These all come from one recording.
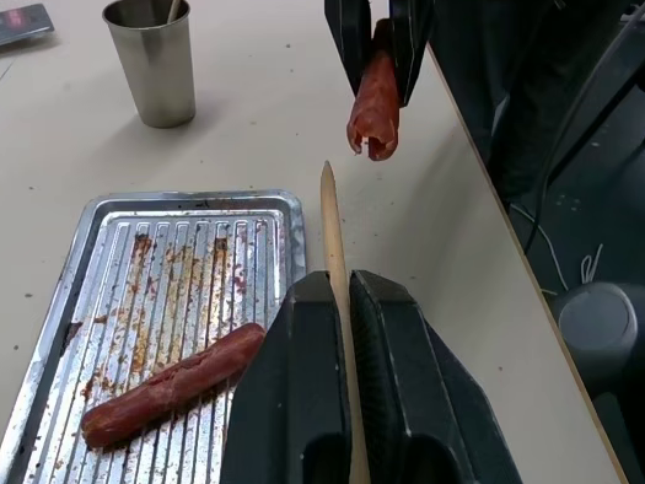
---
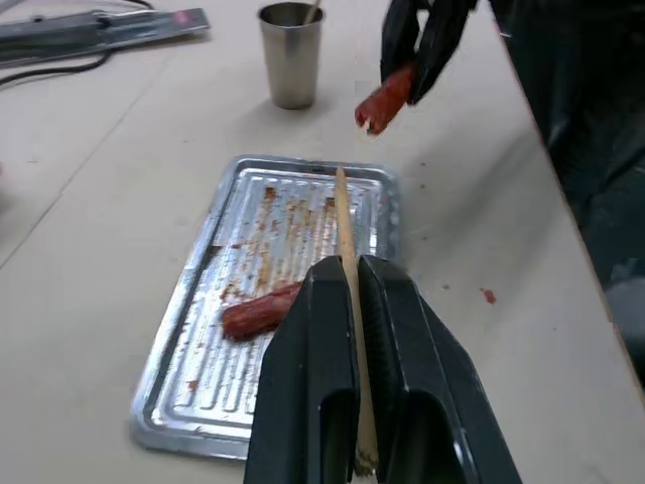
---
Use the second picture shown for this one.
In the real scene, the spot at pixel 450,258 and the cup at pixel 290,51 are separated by 23.8 centimeters, point to point.
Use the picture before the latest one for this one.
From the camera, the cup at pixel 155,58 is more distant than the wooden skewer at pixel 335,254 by 24.2 centimeters.
